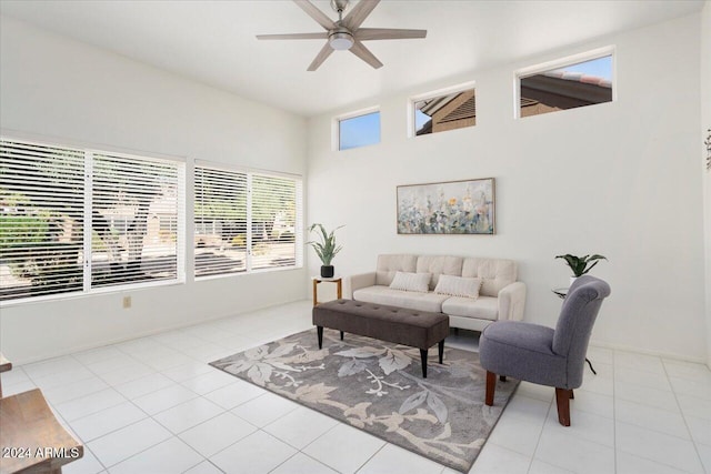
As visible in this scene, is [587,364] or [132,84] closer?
[587,364]

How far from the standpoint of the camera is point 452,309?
3.77 meters

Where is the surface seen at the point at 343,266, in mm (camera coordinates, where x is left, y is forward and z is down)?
(191, 5758, 492)

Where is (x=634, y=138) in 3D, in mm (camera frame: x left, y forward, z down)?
(-2820, 3543, -998)

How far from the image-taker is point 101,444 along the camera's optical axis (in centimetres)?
208

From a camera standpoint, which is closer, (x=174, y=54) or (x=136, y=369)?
(x=136, y=369)

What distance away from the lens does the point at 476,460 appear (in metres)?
1.93

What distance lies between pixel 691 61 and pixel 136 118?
580 centimetres

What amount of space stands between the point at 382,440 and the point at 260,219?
4.17 m

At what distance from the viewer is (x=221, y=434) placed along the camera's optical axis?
218 centimetres

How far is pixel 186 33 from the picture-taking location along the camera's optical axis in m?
3.52

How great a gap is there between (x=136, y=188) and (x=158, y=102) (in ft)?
3.58

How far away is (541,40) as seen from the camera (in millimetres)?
3693

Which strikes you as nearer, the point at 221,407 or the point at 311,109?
the point at 221,407

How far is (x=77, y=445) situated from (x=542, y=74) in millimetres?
5077

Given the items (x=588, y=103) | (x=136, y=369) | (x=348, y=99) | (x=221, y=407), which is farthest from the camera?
(x=348, y=99)

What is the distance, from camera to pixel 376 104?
541 cm

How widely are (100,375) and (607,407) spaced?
4.03 metres

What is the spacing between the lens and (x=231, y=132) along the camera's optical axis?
512cm

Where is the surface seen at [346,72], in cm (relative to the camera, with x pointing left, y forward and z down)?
(12, 443, -207)

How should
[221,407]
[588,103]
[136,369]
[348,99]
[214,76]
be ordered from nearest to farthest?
[221,407] < [136,369] < [588,103] < [214,76] < [348,99]

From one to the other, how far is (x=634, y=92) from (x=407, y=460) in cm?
404

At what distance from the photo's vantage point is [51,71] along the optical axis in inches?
137
